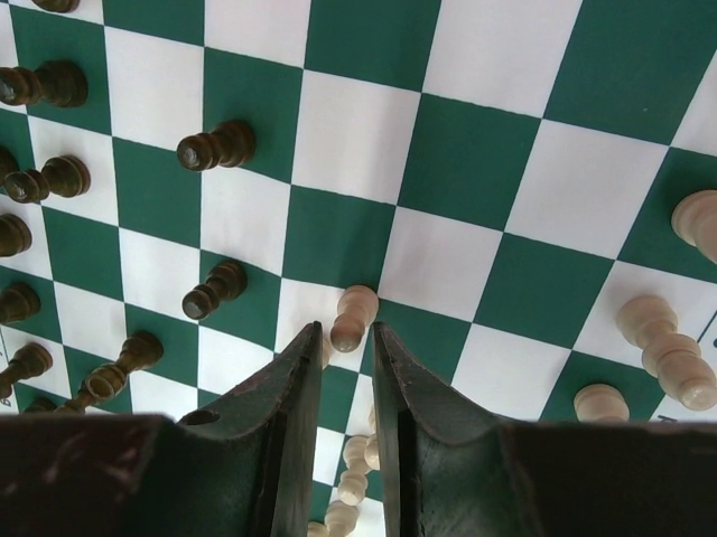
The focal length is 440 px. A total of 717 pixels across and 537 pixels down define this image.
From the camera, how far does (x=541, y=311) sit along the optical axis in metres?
0.155

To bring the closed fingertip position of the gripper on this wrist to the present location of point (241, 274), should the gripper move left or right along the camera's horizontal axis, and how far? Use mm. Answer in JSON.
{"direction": "left", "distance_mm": 42}

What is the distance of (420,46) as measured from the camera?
12.9 cm

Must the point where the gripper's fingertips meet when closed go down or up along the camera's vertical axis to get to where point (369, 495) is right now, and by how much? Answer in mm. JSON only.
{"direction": "down", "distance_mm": 89}

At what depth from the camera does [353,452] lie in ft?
0.634

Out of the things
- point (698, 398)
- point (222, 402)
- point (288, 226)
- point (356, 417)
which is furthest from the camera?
point (356, 417)

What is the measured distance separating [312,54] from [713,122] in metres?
0.118

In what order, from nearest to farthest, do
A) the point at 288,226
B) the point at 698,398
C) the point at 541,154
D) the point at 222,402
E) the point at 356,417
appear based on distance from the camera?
the point at 222,402
the point at 698,398
the point at 541,154
the point at 288,226
the point at 356,417

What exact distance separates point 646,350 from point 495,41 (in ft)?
0.331

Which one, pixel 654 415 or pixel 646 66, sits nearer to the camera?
pixel 646 66

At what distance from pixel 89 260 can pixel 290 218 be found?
10.0 cm

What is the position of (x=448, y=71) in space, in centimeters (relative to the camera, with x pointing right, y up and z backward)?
(2.7, 6.0, -13.0)

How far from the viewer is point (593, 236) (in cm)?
14.1

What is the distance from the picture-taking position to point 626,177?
132 mm

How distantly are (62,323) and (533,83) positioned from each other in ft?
0.746

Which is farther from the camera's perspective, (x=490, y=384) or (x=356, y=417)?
(x=356, y=417)

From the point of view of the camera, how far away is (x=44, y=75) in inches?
5.67

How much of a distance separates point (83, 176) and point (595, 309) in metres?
0.197

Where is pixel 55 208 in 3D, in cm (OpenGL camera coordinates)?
(-12.8, 2.7, -18.3)

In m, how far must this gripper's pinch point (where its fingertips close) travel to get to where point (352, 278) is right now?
0.025

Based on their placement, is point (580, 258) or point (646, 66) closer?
point (646, 66)

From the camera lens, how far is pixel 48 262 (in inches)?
7.74

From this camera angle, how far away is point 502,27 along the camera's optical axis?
0.123 meters

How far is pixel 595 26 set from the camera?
11.8 cm

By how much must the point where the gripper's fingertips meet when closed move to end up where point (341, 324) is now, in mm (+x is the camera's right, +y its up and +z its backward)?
(-2, 2, -1)

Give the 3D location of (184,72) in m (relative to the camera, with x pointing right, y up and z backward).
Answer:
(-0.059, 0.068, -0.147)

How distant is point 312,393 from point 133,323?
12.7cm
